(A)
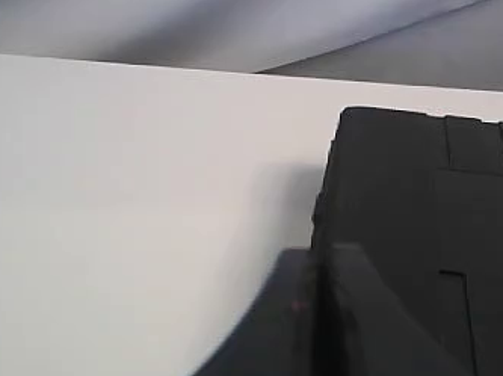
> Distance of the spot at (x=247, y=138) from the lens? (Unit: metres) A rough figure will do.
0.58 m
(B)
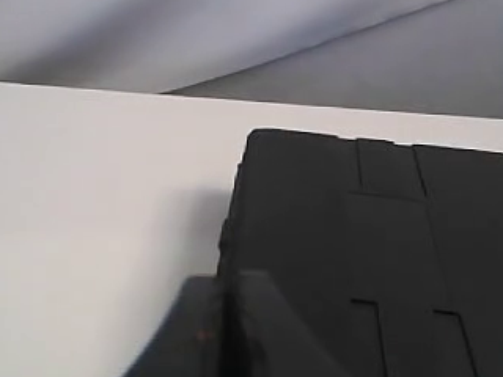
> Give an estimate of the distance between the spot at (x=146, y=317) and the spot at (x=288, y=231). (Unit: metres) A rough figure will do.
0.09 m
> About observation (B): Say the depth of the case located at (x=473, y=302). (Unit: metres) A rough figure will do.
0.38 m
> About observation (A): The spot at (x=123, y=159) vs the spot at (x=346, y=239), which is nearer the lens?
the spot at (x=346, y=239)
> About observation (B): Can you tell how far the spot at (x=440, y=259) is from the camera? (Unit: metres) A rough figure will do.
0.40 m
